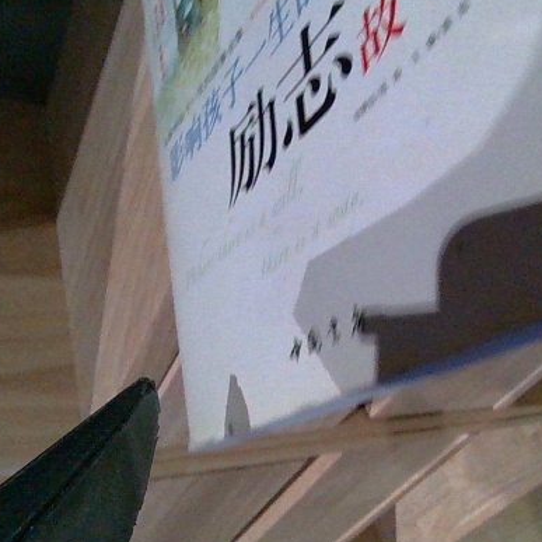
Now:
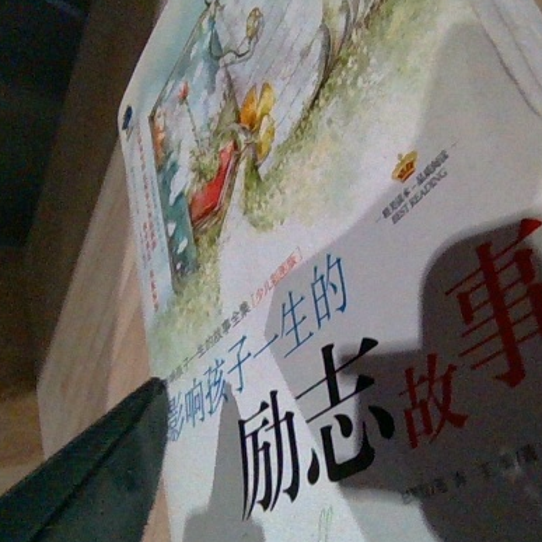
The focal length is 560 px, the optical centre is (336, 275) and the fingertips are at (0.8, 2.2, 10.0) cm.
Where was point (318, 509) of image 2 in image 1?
[290, 164]
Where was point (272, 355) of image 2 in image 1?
[260, 60]
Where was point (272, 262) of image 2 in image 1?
out of view
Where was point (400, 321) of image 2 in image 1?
out of view
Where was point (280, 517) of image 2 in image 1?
[260, 189]
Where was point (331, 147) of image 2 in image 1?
out of view
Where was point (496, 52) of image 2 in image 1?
out of view
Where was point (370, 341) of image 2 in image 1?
[338, 4]
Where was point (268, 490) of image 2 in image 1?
[250, 174]
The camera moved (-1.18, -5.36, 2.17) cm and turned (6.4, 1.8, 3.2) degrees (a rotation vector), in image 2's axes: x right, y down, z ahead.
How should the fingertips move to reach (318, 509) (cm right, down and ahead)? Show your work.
In image 1: (290, 164)
Lens distortion: small
With the camera's turn undone = (290, 164) rotated by (-6.4, -1.8, -3.2) degrees = (269, 231)
Shift in y = 231 − 509 = -278 px
Pixels from centre = 231 − 275 = -44 px
Depth = (focal length × move down − pixels from centre × move ahead) ÷ shift = (560 × (-5.36) − (-44) × 2.17) ÷ (-278) = (-3001.6 − (-95.48)) ÷ (-278) = -2906.12 ÷ (-278) = 10.5 cm
Right of the camera = (x − centre x) × depth ÷ focal length = (318 − 336) × 10.5 ÷ 560 = -0.3 cm
Down from the camera = (y − centre y) × depth ÷ focal length = (509 − 275) × 10.5 ÷ 560 = 4.4 cm
Offset = (right, down, depth) − fingertips = (-0.3, 4.4, 10.5) − (0.8, 2.2, 10.0) = (-1.1, 2.2, 0.5) cm
Between the fingers? no
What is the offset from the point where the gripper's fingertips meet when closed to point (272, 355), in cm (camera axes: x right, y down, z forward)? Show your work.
In image 1: (260, 60)
Lens distortion: small
With the camera's turn undone = (260, 60) rotated by (-6.4, -1.8, -3.2) degrees = (235, 133)
Shift in y = 133 − 355 = -222 px
Pixels from centre = 133 − 275 = -142 px
Depth = (focal length × move down − pixels from centre × move ahead) ÷ shift = (560 × (-5.36) − (-142) × 2.17) ÷ (-222) = (-3001.6 − (-308.14)) ÷ (-222) = -2693.46 ÷ (-222) = 12.1 cm
Right of the camera = (x − centre x) × depth ÷ focal length = (272 − 336) × 12.1 ÷ 560 = -1.4 cm
Down from the camera = (y − centre y) × depth ÷ focal length = (355 − 275) × 12.1 ÷ 560 = 1.7 cm
Offset = (right, down, depth) − fingertips = (-1.4, 1.7, 12.1) − (0.8, 2.2, 10.0) = (-2.2, -0.5, 2.1) cm
Between the fingers? no
